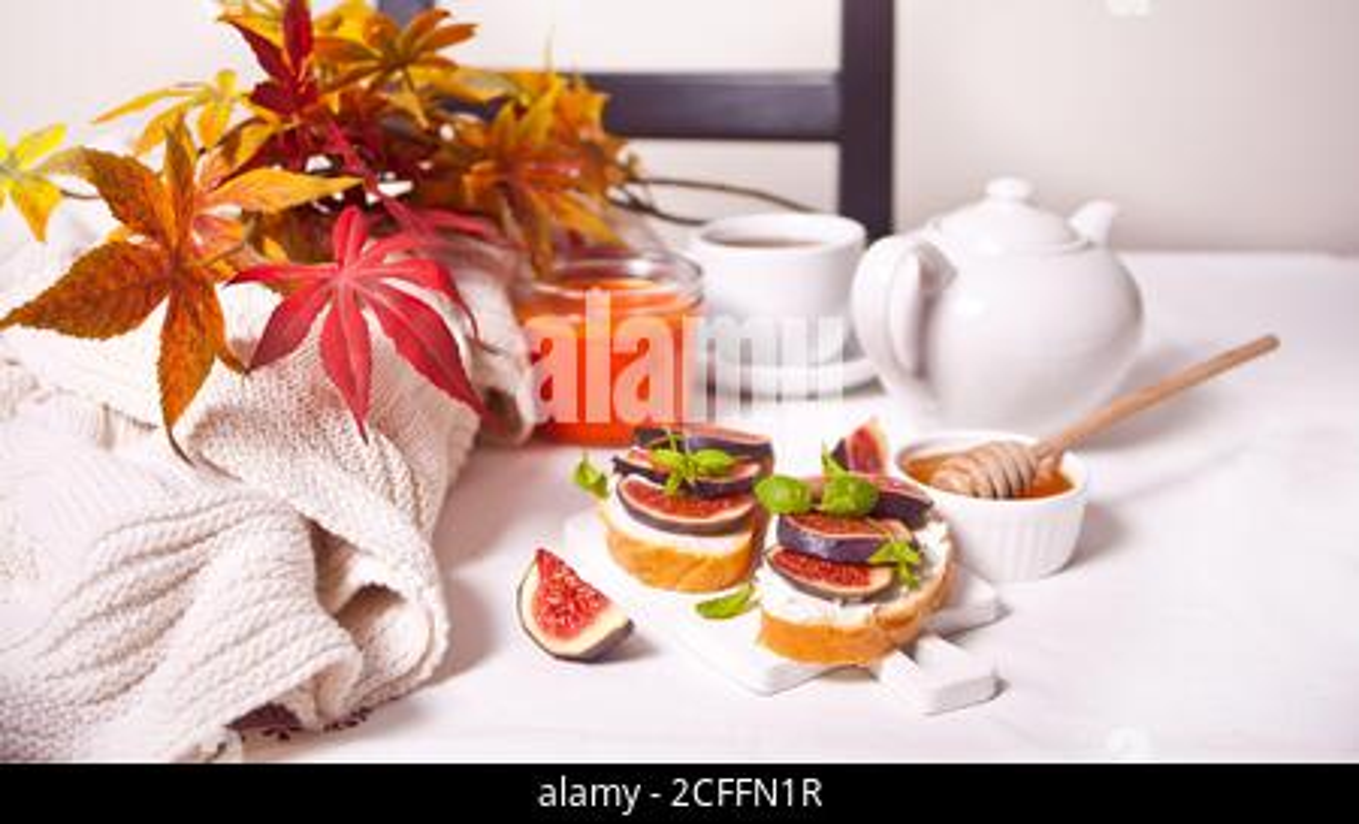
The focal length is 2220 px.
1. Tell me the width of the white teacup @ <777, 285> in the real world. Round it.
0.08 m
2. How much is the width of the glass jar with orange jam @ <611, 342>? Round it.
0.10 m
3. Give me the width of the white ceramic bowl @ <1007, 520>, please. Round it.
0.09 m
